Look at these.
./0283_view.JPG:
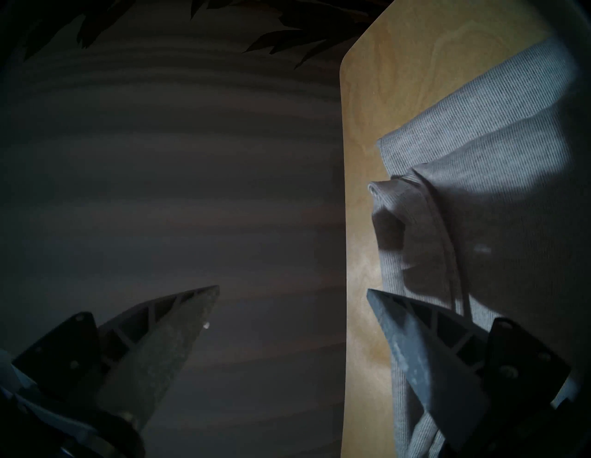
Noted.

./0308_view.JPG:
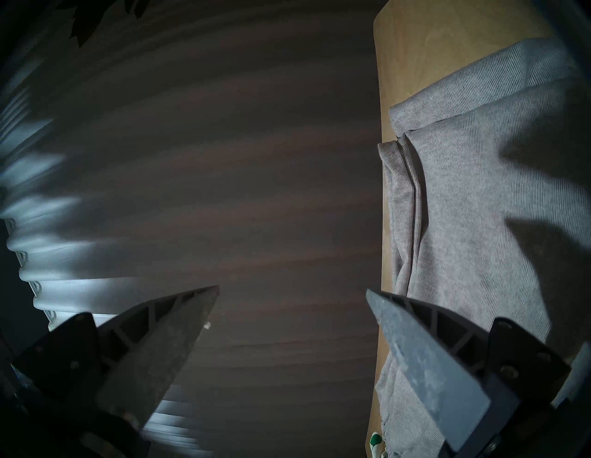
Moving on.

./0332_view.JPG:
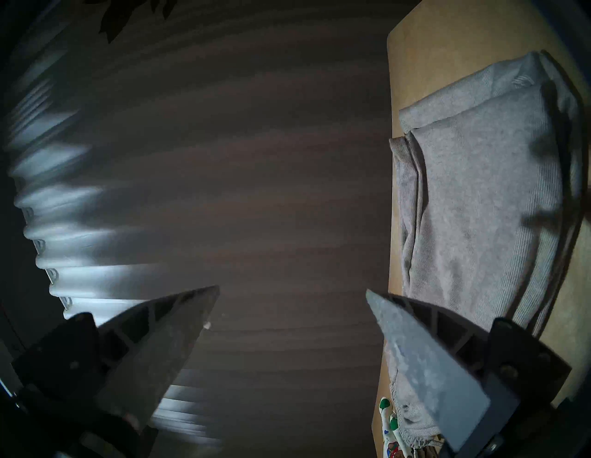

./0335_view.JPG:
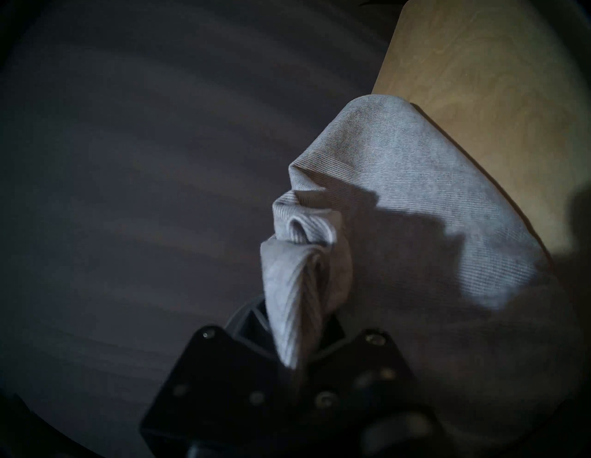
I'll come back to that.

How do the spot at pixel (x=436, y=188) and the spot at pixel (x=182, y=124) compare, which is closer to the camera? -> the spot at pixel (x=436, y=188)
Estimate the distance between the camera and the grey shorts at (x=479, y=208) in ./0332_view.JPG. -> 7in
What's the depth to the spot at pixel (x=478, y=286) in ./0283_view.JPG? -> 4in
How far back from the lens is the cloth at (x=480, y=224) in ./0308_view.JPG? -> 6in
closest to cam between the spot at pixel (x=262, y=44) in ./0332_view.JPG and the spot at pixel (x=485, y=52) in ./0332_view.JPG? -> the spot at pixel (x=485, y=52) in ./0332_view.JPG
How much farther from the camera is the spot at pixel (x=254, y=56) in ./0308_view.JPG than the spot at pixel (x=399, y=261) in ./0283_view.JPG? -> 22in
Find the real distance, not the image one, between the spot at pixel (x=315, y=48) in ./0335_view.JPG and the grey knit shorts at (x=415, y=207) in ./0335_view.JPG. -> 31in
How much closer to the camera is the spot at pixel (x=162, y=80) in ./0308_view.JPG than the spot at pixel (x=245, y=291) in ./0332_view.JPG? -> 16in
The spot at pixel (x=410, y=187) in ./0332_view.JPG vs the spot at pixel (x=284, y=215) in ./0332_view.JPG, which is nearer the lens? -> the spot at pixel (x=410, y=187) in ./0332_view.JPG
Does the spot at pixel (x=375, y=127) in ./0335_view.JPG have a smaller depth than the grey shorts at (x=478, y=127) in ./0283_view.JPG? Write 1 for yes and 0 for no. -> 0
